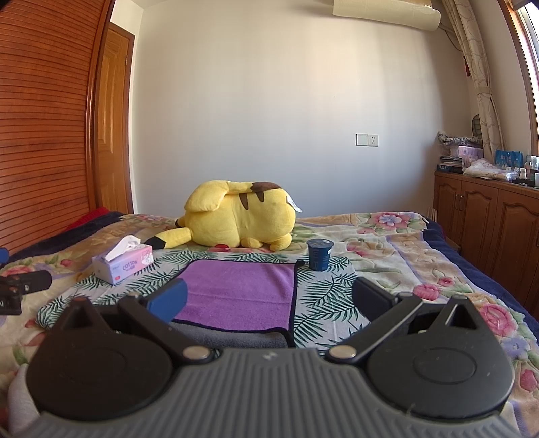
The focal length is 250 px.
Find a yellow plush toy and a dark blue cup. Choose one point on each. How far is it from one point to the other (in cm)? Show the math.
Yellow plush toy: at (249, 215), depth ≈ 79.1 cm
Dark blue cup: at (319, 247), depth ≈ 57.3 cm
Gap across the image ≈ 19.7 cm
Depth gap = 79.1 - 57.3 = 21.8 cm
Total distance = √(gap across the image² + depth gap²) = √(19.7² + 21.8²) = 29.4 cm
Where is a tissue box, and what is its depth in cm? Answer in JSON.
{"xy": [113, 271], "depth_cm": 48.1}
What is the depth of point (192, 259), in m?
0.658
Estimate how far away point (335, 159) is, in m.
1.671
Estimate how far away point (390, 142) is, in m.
1.585
